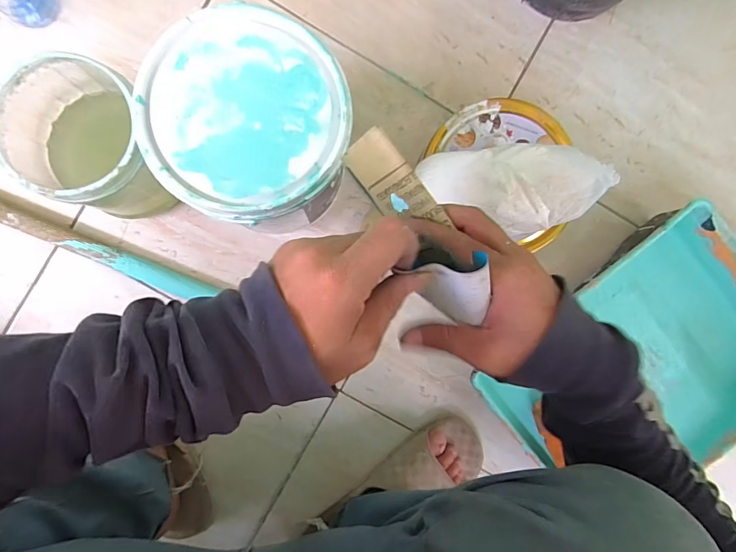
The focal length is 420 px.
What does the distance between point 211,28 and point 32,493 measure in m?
0.39

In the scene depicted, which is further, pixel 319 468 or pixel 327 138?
pixel 319 468

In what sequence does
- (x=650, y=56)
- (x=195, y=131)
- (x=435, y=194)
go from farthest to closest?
1. (x=650, y=56)
2. (x=435, y=194)
3. (x=195, y=131)

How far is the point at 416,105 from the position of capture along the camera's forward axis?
56.0cm

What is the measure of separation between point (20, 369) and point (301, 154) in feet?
0.82

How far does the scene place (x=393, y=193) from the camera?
0.29 m

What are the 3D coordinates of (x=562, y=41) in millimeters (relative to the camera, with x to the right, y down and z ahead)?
(270, -326, 578)

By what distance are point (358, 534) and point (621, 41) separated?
2.304 ft

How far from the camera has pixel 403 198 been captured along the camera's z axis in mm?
289

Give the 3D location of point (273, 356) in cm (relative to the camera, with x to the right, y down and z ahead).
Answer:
(-4.5, 3.8, 19.9)

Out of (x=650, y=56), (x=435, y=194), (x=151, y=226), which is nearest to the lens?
(x=435, y=194)

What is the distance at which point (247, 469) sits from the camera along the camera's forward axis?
20.92 inches

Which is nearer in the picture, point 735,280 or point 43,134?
point 43,134

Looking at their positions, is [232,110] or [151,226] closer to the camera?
[232,110]

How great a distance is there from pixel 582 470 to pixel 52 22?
73.1 centimetres

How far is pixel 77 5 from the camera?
525 millimetres

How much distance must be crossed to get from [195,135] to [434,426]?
436mm

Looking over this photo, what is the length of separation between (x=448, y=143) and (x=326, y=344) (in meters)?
0.37

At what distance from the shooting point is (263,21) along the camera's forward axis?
35.3 centimetres

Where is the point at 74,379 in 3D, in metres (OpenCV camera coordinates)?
(-0.119, 0.042, 0.169)

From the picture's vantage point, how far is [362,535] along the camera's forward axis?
33.4 centimetres

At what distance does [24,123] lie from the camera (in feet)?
1.40

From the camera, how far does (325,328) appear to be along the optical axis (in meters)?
0.20
